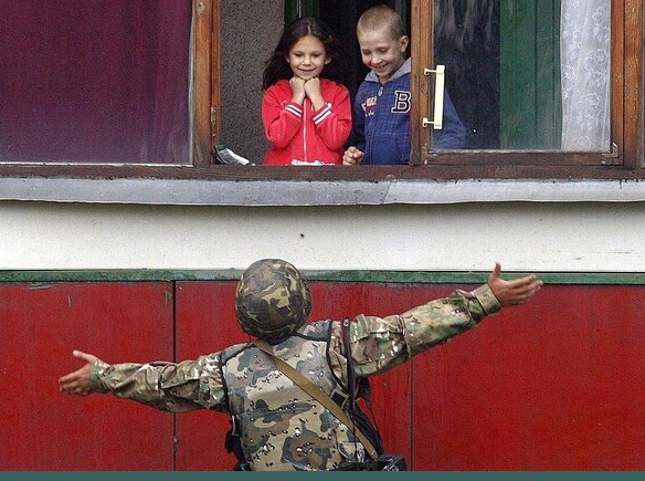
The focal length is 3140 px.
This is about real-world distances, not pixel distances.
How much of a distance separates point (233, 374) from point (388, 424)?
86.9 inches

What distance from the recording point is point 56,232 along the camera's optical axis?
37.3ft

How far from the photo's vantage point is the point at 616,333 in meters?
11.2

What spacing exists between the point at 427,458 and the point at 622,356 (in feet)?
2.64

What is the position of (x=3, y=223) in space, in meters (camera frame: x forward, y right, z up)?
(11.35, -1.15, 0.06)

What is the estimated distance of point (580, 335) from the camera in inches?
442

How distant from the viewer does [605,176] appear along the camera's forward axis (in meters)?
11.1

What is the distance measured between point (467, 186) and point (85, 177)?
1380 millimetres

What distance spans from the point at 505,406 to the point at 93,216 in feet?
5.39

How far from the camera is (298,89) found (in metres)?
12.0

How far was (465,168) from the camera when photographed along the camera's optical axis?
36.7ft

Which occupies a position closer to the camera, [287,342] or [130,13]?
[287,342]

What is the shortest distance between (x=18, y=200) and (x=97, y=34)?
2.26ft

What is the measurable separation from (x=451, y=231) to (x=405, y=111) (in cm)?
63

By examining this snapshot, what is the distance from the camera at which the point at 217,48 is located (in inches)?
452

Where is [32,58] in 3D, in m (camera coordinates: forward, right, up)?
(11.47, -1.06, 0.67)

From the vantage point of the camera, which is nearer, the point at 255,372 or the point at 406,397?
the point at 255,372

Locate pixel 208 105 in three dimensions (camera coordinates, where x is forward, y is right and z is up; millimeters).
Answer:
(11422, -416, 491)

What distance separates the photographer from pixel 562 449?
1130 centimetres

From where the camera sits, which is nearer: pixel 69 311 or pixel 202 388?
pixel 202 388

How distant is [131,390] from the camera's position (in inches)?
366
